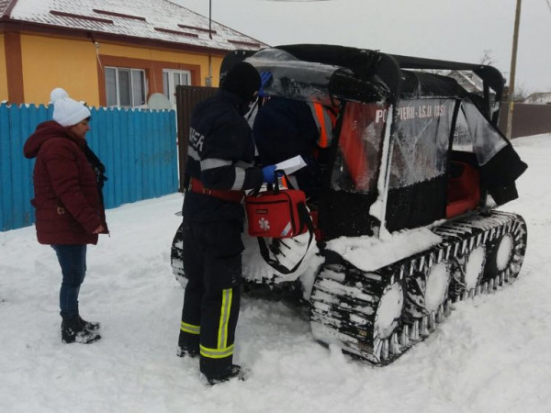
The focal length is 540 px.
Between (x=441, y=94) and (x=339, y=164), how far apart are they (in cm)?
116

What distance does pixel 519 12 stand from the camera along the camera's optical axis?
20.5 meters

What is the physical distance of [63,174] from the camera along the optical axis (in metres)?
3.47

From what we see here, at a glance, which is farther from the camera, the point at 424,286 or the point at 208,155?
the point at 424,286

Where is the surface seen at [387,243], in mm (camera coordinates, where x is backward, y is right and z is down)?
(-3730, 763, 253)

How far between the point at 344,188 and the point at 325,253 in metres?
0.46

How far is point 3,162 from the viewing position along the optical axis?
675 cm

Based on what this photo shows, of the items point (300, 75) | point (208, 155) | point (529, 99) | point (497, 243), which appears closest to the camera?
point (208, 155)

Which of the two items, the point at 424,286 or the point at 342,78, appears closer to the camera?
the point at 342,78

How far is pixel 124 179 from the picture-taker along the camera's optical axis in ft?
28.2

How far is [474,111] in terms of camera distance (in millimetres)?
4604

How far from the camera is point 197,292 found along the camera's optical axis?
11.9 ft

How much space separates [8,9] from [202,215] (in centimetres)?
1010

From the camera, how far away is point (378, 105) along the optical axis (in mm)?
3521

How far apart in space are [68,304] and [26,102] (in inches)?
343

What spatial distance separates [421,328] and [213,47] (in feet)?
40.0

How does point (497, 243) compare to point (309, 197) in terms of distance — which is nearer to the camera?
point (309, 197)

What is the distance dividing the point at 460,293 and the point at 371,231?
62.5 inches

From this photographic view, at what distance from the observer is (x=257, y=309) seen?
4.48 metres

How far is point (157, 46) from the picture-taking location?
13.6 metres

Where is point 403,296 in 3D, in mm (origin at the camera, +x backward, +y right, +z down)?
(-3987, 927, 656)

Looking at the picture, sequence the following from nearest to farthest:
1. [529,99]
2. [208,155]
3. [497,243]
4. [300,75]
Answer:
[208,155] < [300,75] < [497,243] < [529,99]

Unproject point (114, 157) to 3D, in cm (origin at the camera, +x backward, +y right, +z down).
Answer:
(-840, -251, -77)
